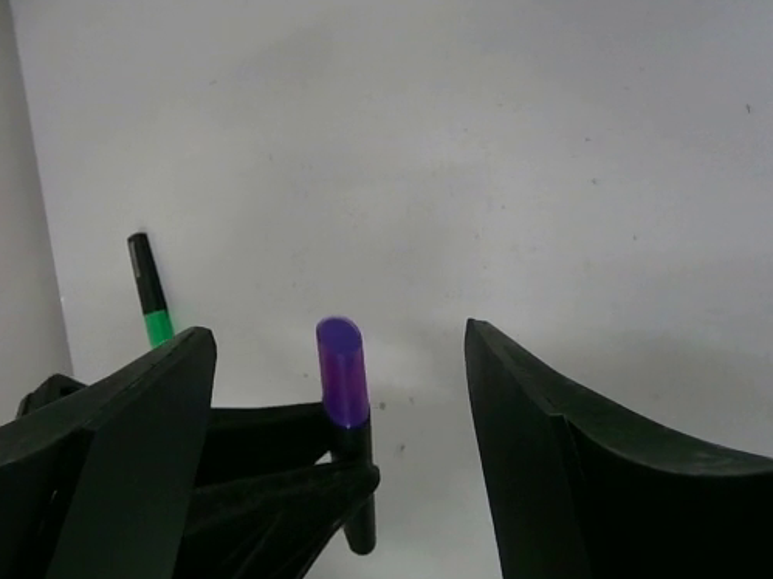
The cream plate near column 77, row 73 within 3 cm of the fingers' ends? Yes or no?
I can't tell, because I don't see any cream plate.

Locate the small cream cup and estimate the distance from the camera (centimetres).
I don't see any small cream cup in this image.

